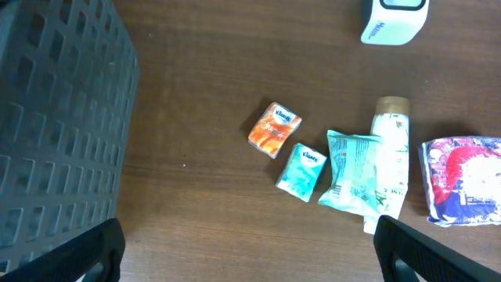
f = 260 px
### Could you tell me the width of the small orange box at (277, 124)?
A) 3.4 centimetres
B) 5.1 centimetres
B)

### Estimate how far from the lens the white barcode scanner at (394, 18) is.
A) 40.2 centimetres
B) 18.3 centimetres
A)

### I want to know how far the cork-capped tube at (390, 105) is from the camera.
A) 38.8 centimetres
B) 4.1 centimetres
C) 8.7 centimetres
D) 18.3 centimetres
A)

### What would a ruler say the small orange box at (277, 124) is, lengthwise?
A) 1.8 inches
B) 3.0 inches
B)

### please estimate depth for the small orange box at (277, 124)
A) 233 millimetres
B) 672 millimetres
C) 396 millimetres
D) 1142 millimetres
C)

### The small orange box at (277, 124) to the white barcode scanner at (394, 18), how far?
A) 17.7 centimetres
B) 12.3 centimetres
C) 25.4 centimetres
C)

